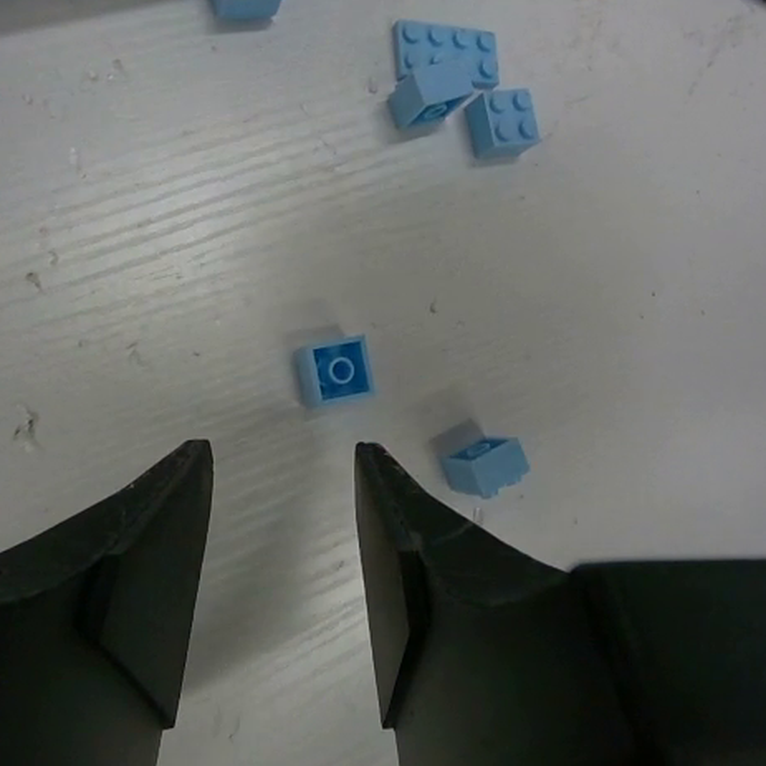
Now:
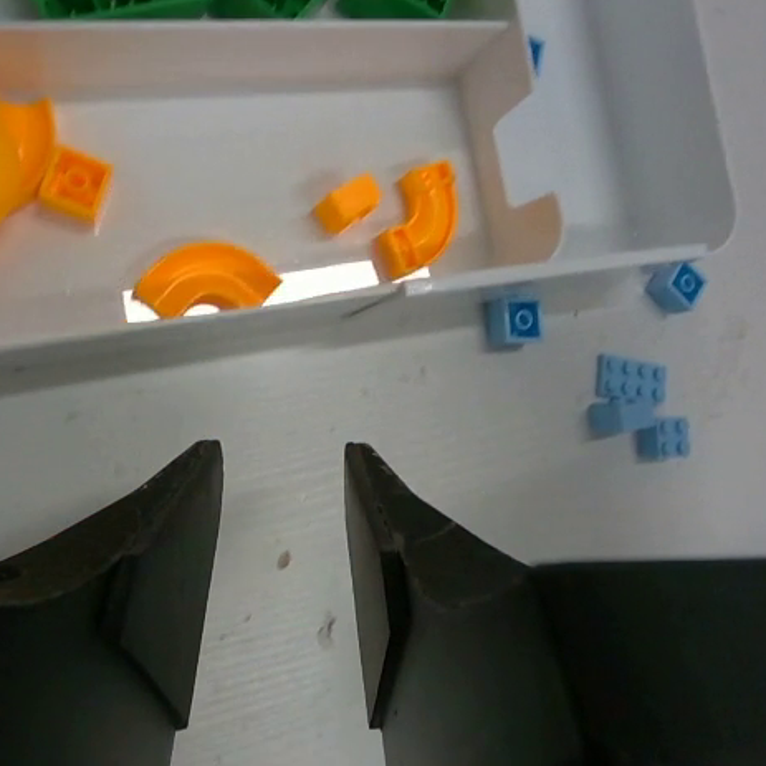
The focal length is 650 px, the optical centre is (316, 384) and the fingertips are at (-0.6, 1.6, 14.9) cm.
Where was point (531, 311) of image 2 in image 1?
out of view
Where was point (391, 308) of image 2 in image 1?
out of view
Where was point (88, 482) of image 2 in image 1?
out of view
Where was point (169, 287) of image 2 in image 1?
out of view
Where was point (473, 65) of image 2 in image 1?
out of view
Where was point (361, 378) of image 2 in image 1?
[26, 83]
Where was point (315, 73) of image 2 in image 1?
out of view
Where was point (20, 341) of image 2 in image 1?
out of view
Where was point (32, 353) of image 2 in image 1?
out of view
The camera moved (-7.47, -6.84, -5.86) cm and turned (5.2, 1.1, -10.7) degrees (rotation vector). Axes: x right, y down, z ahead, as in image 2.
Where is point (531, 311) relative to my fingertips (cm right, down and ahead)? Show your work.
In image 1: out of view, so can't triangulate
Depth ≈ 23.3 cm
Right of the camera = (x − centre x) × depth / focal length = (531 − 316) × 23.3 / 650 = 7.7 cm
Down from the camera = (y − centre y) × depth / focal length = (311 − 384) × 23.3 / 650 = -2.6 cm
Offset = (right, down, depth) − fingertips = (7.7, -2.6, 23.3) − (-0.6, 1.6, 14.9) = (8.3, -4.2, 8.4) cm
Would the fingertips close on that exact spot? no
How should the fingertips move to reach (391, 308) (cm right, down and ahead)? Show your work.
In image 1: out of view, so can't triangulate
Depth ≈ 20.4 cm
Right of the camera = (x − centre x) × depth / focal length = (391 − 316) × 20.4 / 650 = 2.4 cm
Down from the camera = (y − centre y) × depth / focal length = (308 − 384) × 20.4 / 650 = -2.4 cm
Offset = (right, down, depth) − fingertips = (2.4, -2.4, 20.4) − (-0.6, 1.6, 14.9) = (3.0, -4.0, 5.5) cm
Would the fingertips close on that exact spot? no
